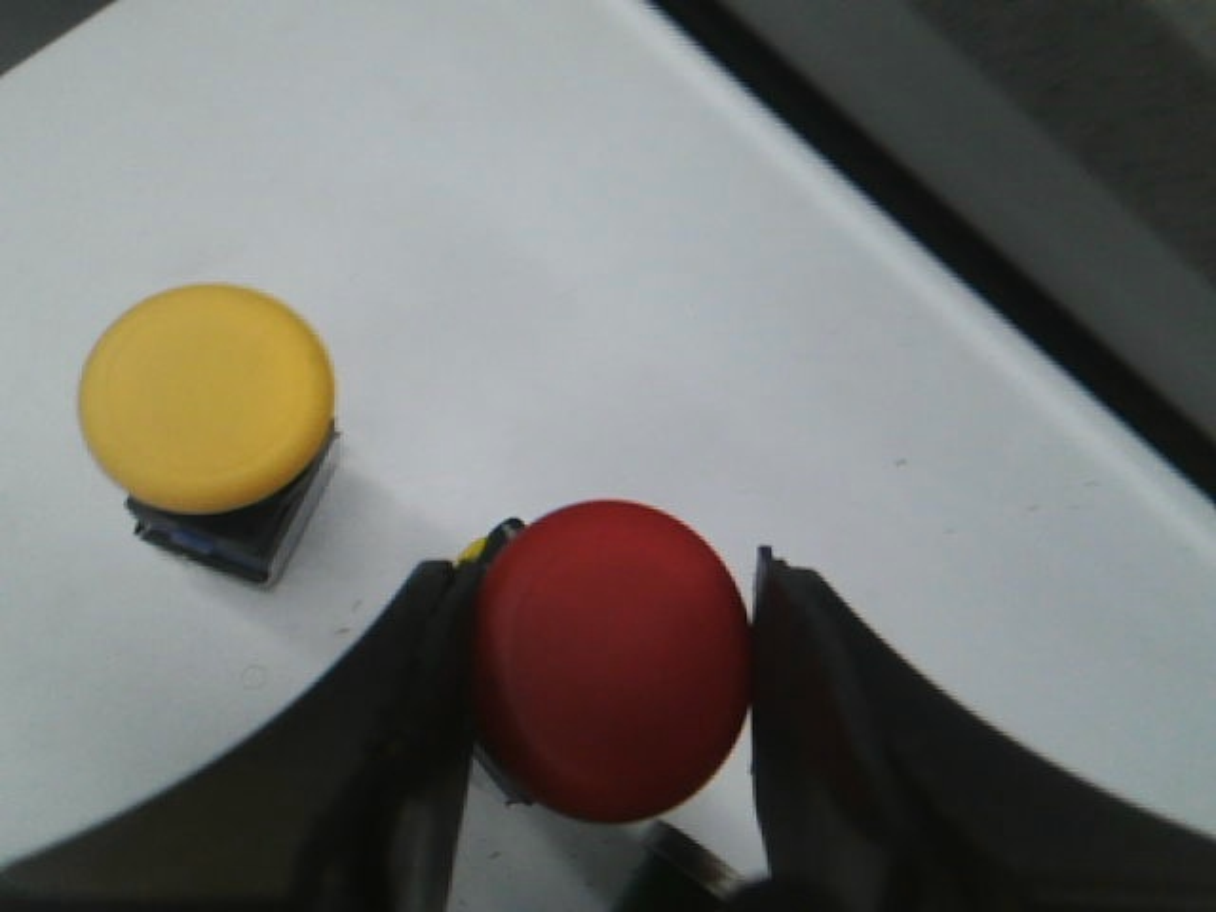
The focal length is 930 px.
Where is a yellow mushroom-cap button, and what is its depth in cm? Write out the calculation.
Position in the image: (206, 399)
Opposite edges: (207, 284), (207, 513)
Size in the image = 513 − 284 = 229 px
Actual size ≈ 3.8 cm
Depth = focal length × actual size / size in the image = 930 × 3.8 / 229 = 15.4 cm
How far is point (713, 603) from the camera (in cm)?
11.7
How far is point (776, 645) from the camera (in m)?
0.112
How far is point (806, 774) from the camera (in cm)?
9.8
